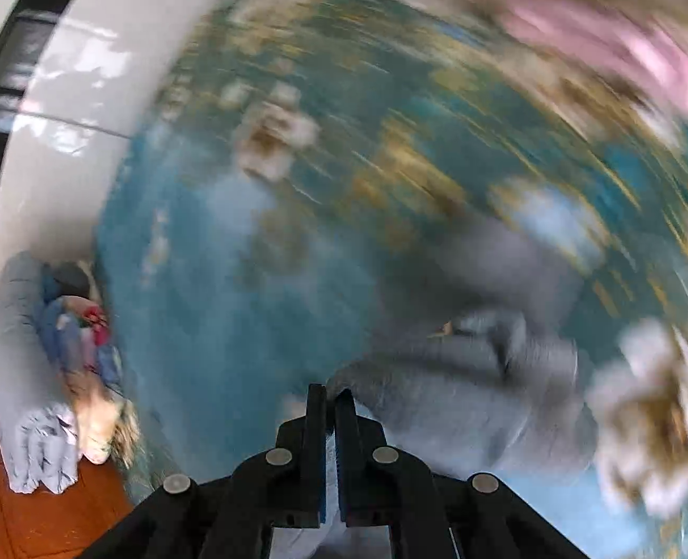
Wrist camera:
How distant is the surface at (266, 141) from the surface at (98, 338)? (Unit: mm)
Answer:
837 millimeters or so.
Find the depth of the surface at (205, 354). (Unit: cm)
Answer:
47.9 centimeters, roughly.
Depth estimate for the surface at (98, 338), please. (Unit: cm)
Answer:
Roughly 79.7 centimeters from the viewpoint.
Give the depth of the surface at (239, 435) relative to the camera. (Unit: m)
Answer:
0.415 meters.
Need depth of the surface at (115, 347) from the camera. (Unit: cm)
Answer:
Estimated at 79.7 centimeters.
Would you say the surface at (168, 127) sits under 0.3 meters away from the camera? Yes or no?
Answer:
No.
